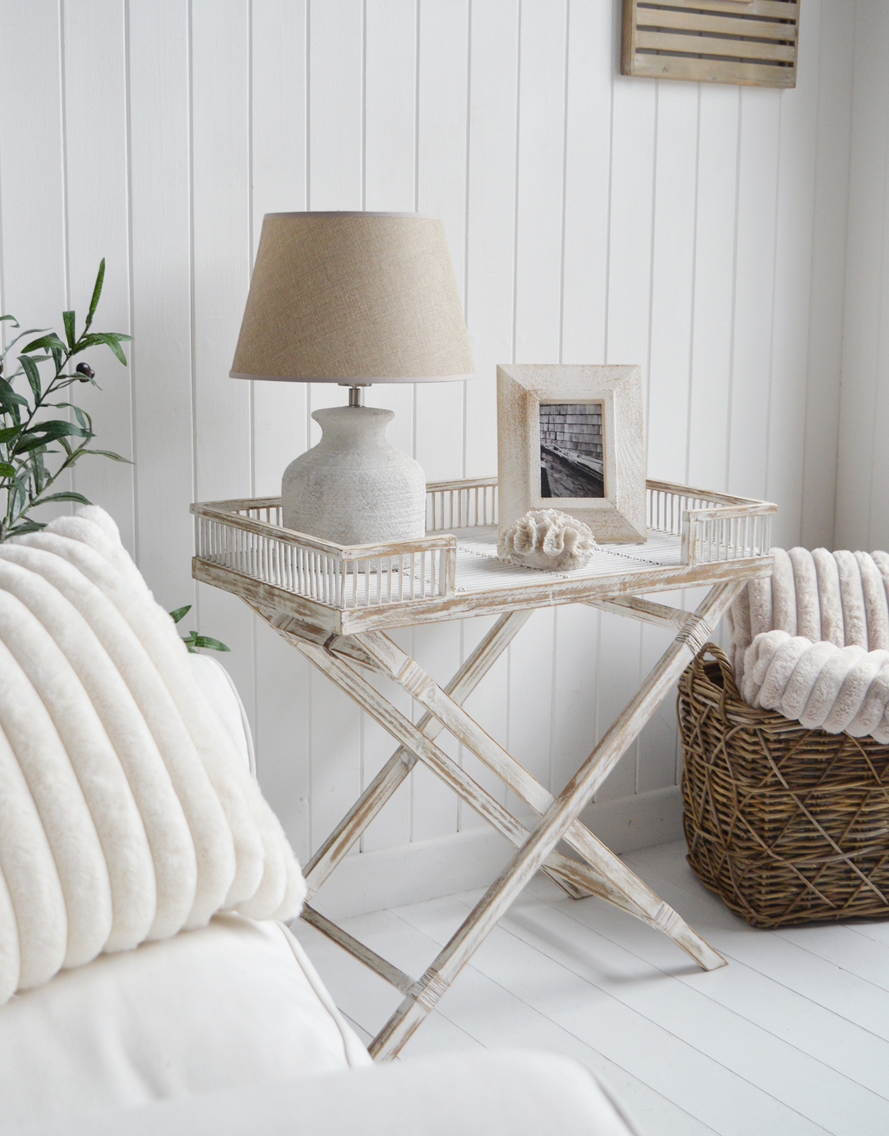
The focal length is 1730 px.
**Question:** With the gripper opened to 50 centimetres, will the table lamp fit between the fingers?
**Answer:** yes

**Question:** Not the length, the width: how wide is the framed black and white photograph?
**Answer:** 21 centimetres

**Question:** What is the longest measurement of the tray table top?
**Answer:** 70 centimetres

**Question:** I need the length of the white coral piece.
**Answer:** 12 centimetres

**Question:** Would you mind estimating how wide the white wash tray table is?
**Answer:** 69 centimetres

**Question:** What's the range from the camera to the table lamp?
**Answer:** 200 centimetres

